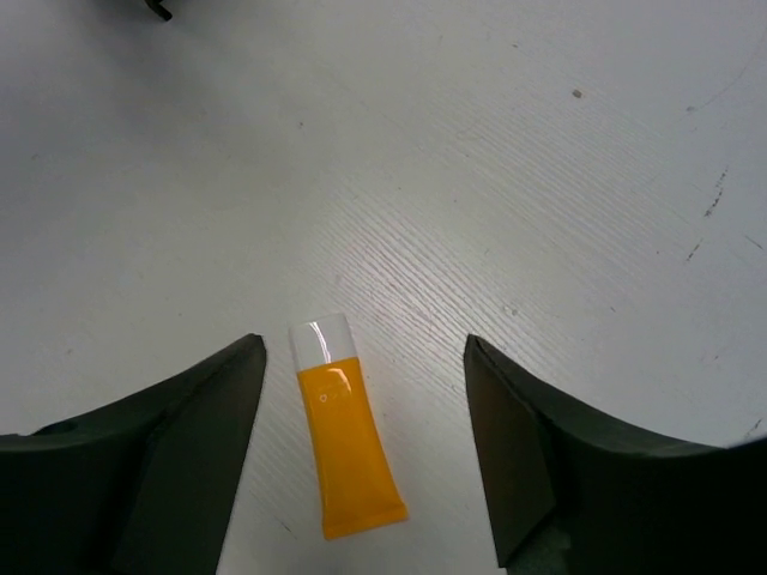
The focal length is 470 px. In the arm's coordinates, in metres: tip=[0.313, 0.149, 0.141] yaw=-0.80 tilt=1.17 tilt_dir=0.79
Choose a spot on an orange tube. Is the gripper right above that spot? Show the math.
Orange tube: pixel (342, 443)
Spot straight below the gripper: (383, 385)
Gap right in the picture ~ -0.021 m
Gap up in the picture ~ -0.033 m
Picture right, in the arm's axes = (cos(yaw), sin(yaw)) = (cos(-0.80), sin(-0.80)) = (0.697, -0.717)
Picture up, in the arm's axes = (-sin(yaw), cos(yaw)) = (0.717, 0.697)
Move = gap right * picture right + gap up * picture up = -0.021 * (0.697, -0.717) + (-0.033) * (0.717, 0.697) = (-0.038, -0.008) m
Target = tip + move = (0.313, 0.149) + (-0.038, -0.008) = (0.275, 0.141) m
Distance to move = sqrt((-0.038)**2 + (-0.008)**2) = 0.039 m
Lined up (within 0.02 m)? 0.039 >= 0.02, so no
